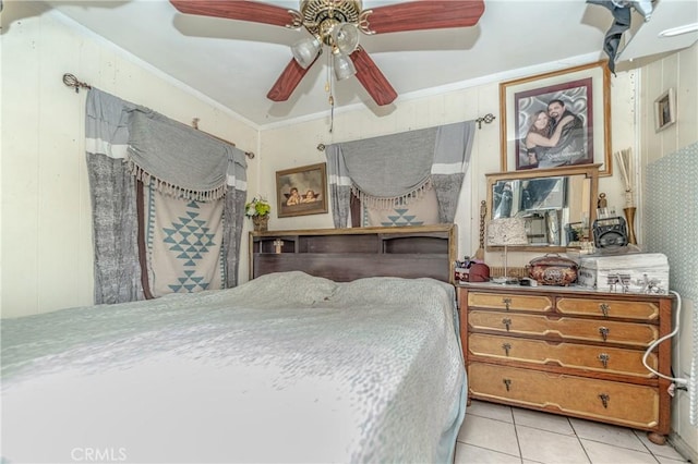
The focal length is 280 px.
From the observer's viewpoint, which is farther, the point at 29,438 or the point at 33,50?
the point at 33,50

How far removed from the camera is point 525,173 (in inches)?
89.7

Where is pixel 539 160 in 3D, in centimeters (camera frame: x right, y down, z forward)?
(153, -57, 229)

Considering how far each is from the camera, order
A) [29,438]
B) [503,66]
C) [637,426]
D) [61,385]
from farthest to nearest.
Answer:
[503,66] → [637,426] → [61,385] → [29,438]

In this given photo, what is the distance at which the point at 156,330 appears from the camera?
4.24 ft

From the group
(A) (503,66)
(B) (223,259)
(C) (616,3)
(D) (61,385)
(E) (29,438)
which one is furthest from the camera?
(B) (223,259)

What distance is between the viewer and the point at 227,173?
2.79m

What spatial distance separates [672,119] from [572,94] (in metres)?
0.70

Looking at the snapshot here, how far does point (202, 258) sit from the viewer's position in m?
2.59

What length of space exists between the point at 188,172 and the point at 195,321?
1.46m

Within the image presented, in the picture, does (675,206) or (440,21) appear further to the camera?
(675,206)

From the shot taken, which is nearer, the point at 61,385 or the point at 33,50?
the point at 61,385

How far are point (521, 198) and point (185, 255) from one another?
112 inches

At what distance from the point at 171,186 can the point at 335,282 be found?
1.56 m

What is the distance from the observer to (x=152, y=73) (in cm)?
231

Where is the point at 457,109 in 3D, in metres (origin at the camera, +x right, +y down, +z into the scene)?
(0.98, -1.10, 2.56)

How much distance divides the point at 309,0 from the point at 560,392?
258 centimetres

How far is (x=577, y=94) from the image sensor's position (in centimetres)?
221

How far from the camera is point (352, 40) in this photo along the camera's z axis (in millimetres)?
1352

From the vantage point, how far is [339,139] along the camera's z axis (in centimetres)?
301

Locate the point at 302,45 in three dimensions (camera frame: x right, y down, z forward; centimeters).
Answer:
(-23, -94, 143)

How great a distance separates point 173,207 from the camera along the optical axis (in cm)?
238

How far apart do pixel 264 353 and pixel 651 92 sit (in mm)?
2890
